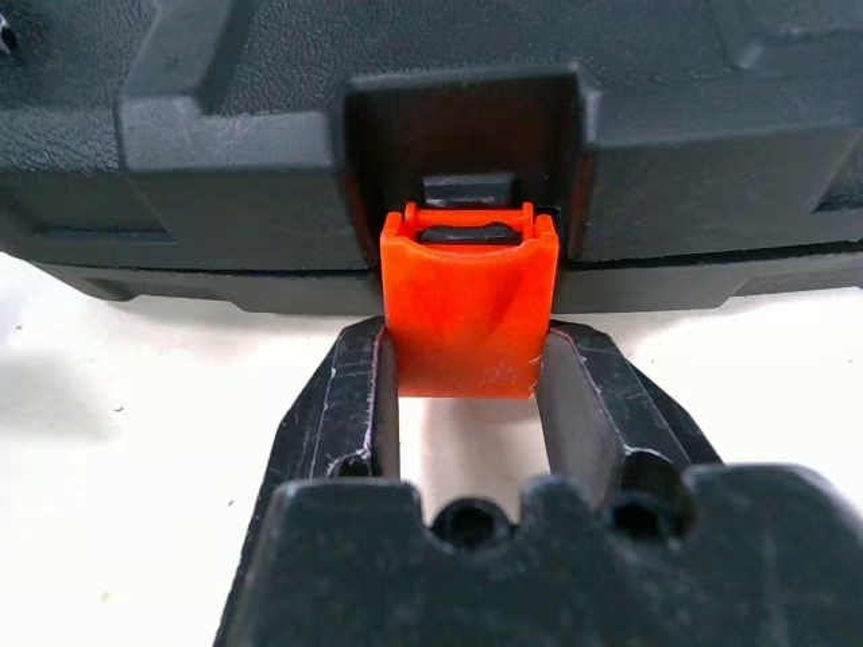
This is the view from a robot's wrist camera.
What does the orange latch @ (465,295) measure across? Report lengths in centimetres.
The orange latch @ (465,295): about 2.8 cm.
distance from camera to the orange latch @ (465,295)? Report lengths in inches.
I'd say 3.5 in.
